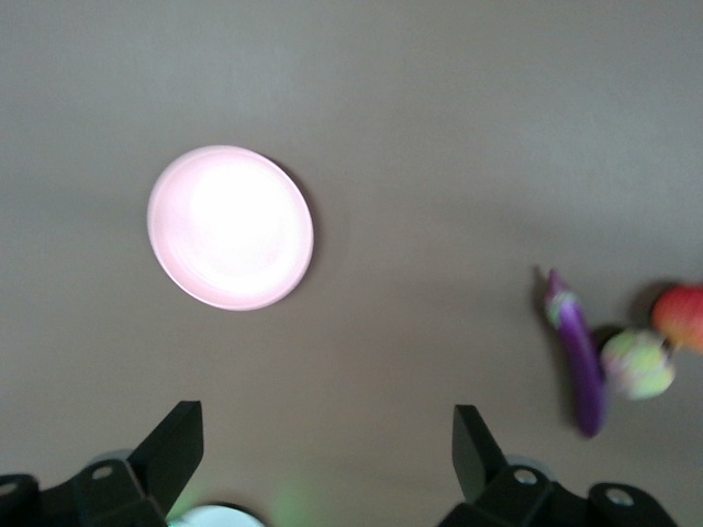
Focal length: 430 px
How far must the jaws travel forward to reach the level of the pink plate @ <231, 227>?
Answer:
It's 37.2cm.
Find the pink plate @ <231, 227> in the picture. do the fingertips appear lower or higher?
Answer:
The fingertips are lower in the picture.
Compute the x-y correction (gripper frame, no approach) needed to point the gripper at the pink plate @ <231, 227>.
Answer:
Move the gripper 14.4cm to the left and 8.0cm up.
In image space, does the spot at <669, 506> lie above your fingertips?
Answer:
No.
